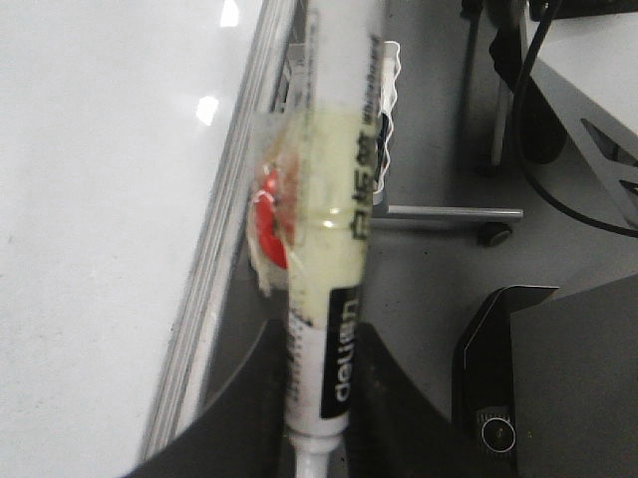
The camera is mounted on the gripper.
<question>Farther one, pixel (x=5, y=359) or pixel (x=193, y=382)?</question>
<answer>pixel (x=193, y=382)</answer>
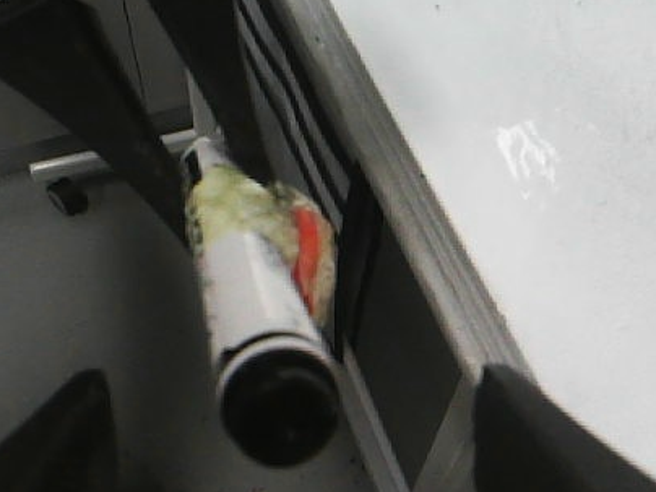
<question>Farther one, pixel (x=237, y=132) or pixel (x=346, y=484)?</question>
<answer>pixel (x=346, y=484)</answer>
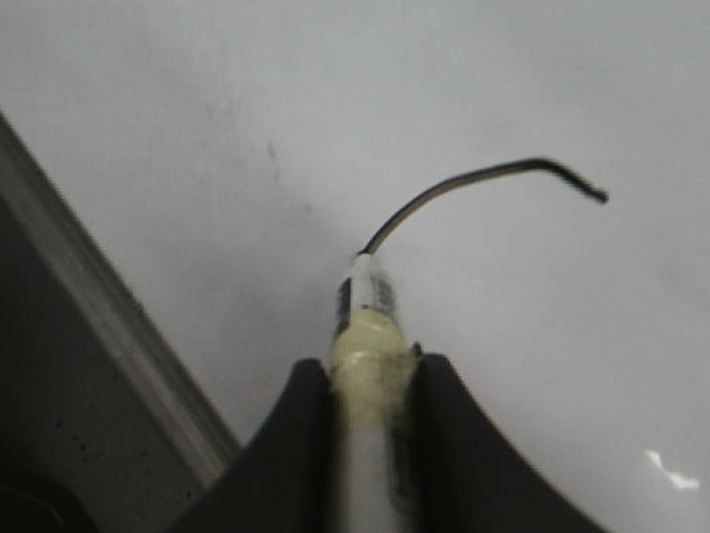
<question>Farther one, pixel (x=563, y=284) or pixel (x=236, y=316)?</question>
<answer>pixel (x=236, y=316)</answer>
